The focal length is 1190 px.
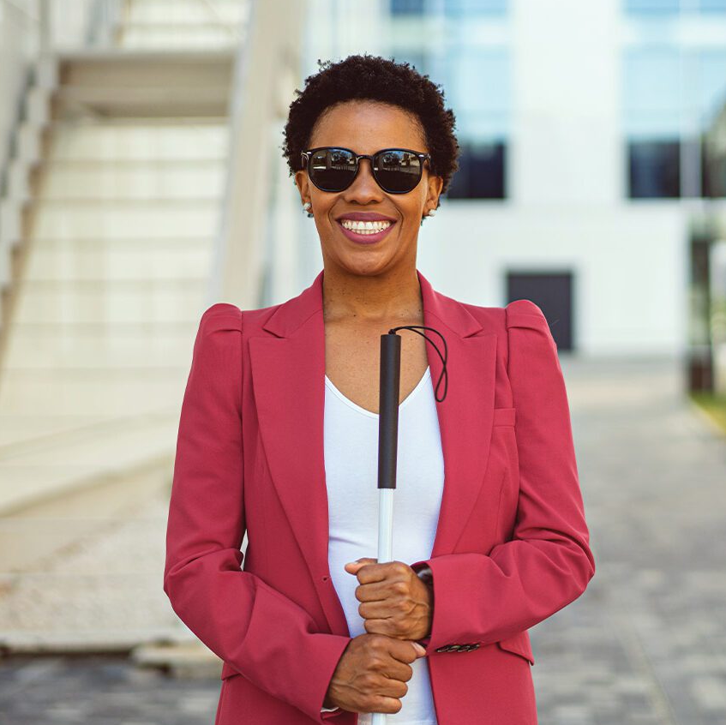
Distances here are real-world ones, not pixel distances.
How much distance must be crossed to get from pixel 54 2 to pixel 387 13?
1982 centimetres

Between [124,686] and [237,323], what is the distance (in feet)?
13.2

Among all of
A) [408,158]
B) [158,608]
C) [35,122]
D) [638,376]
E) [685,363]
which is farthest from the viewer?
[638,376]

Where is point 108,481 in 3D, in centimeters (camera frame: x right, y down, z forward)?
(-178, 83, 833)

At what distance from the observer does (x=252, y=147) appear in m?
5.86

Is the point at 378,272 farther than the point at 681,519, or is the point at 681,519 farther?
the point at 681,519

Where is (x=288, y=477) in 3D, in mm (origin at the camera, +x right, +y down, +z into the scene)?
(-112, 173, 1795)

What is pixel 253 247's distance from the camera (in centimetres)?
583

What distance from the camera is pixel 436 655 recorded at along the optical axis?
1.80m

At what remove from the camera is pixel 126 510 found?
9.07m

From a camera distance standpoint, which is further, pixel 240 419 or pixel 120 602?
pixel 120 602

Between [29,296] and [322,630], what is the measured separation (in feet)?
20.9

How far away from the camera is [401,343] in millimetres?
1836

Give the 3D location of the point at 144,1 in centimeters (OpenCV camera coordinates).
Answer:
(-172, -284, 939)

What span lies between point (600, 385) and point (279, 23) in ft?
61.9

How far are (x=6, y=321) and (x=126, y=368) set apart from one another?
1.05 m

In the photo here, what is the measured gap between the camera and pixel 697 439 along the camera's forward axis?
15.5m

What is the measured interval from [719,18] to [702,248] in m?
13.5

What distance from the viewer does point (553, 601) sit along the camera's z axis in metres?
1.78

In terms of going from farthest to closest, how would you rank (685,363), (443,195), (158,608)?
1. (685,363)
2. (158,608)
3. (443,195)

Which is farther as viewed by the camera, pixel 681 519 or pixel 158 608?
pixel 681 519

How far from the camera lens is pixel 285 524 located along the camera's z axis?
5.93ft

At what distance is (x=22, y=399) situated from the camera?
7599mm
